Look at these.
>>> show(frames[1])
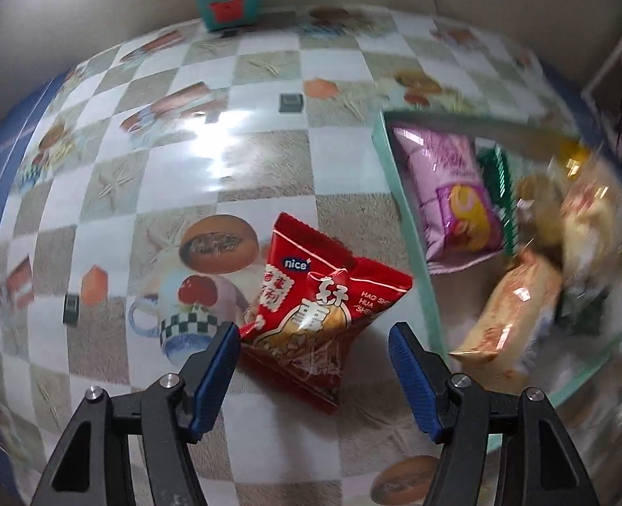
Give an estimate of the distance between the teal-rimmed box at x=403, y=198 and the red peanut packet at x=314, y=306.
It comes to 83 mm.

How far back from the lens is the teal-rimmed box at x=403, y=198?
Maybe 151 mm.

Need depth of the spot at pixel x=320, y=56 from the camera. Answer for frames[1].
I'd estimate 232 mm.

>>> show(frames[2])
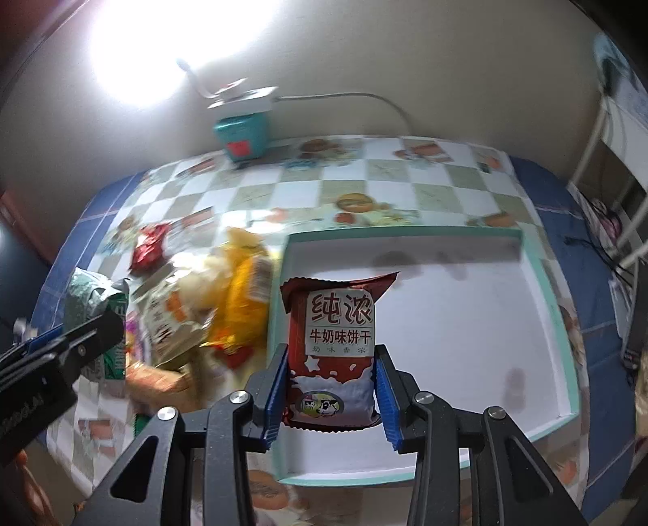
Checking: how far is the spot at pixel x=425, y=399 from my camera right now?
I'd estimate 74 mm.

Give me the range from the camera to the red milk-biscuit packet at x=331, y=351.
About 106 mm.

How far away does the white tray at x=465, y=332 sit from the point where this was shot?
Maybe 215 mm.

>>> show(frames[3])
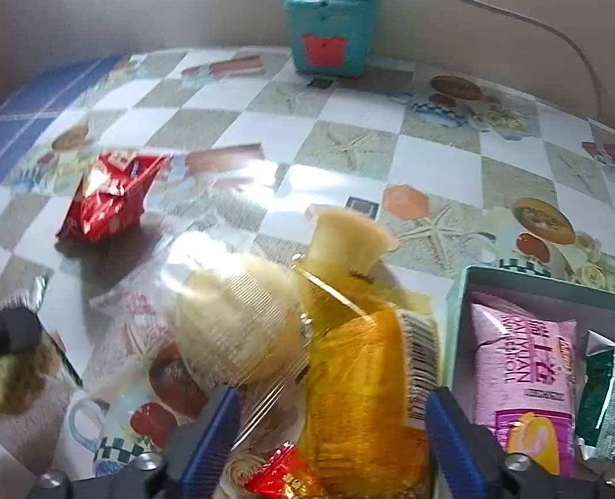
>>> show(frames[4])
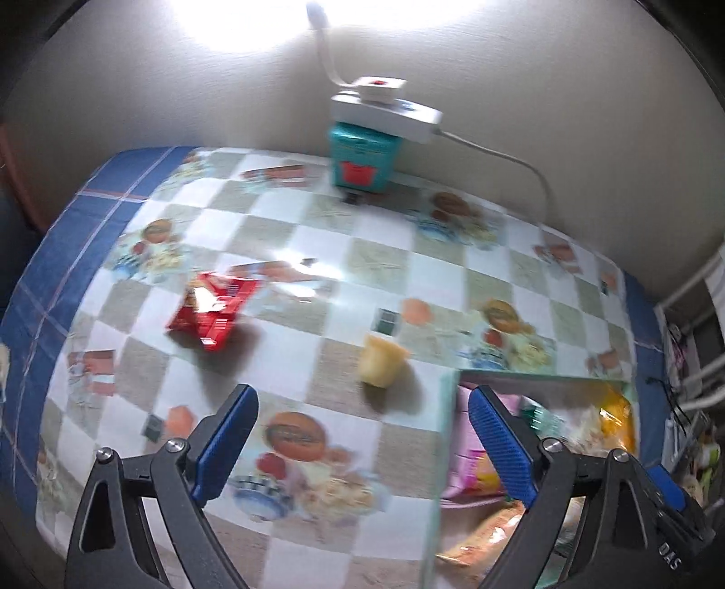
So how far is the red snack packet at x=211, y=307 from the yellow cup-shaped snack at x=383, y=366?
That's roughly 147 mm.

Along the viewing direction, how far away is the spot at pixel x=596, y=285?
I'd say 335 mm.

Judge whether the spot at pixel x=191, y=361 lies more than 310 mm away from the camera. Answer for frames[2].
Nope

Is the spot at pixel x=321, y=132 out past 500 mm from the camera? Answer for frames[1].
Nope

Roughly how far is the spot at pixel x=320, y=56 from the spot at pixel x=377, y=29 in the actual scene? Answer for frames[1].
Around 115 mm.

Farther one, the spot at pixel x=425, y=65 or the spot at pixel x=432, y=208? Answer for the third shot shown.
the spot at pixel x=425, y=65

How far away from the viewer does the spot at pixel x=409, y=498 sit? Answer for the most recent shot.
Estimated at 192 mm.

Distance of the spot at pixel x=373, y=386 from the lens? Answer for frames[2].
Roughly 103 mm.

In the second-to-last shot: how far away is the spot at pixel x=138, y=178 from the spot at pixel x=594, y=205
Close to 339 mm.

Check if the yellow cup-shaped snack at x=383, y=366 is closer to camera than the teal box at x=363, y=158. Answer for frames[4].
Yep

